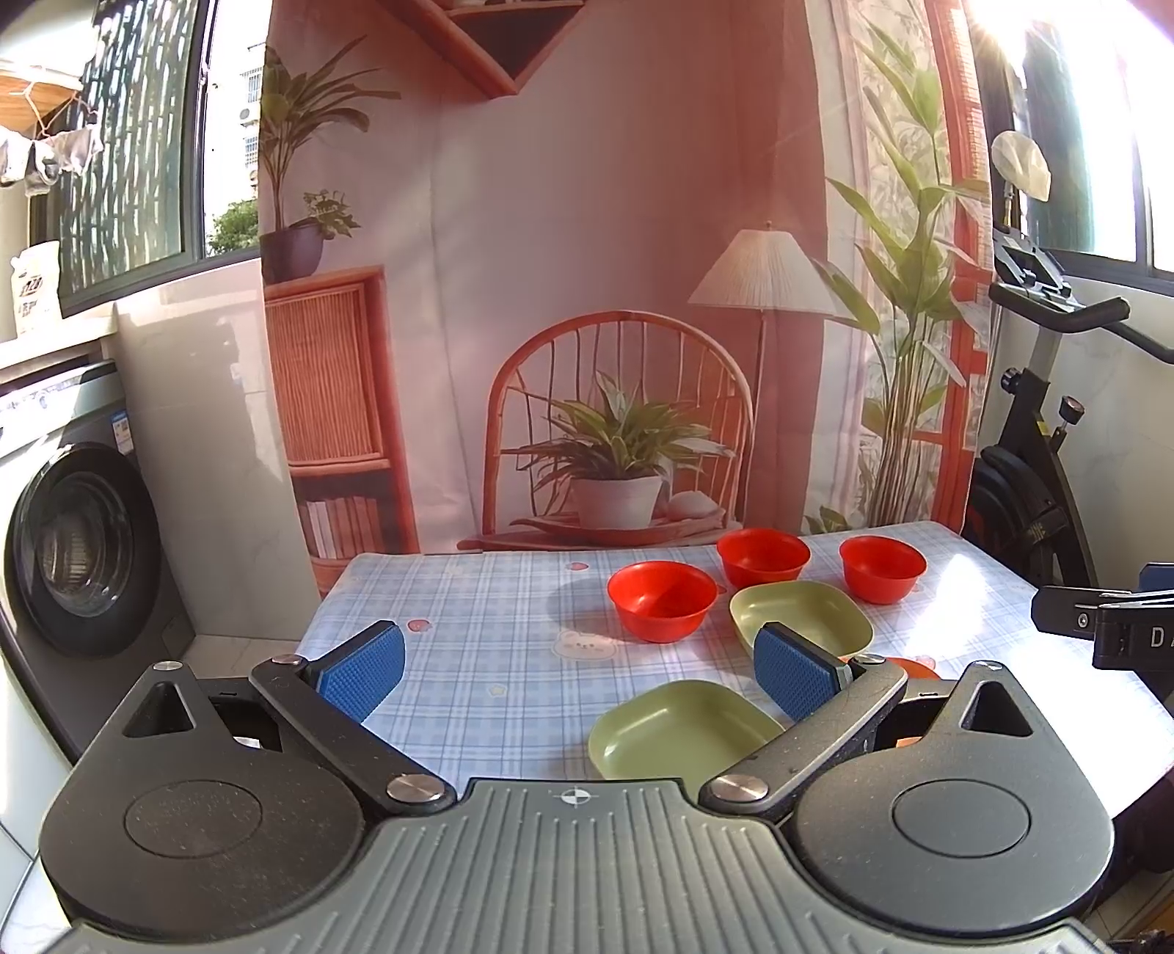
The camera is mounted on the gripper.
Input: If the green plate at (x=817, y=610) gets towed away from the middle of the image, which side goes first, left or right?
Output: right
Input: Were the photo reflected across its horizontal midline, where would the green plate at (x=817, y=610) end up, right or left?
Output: right
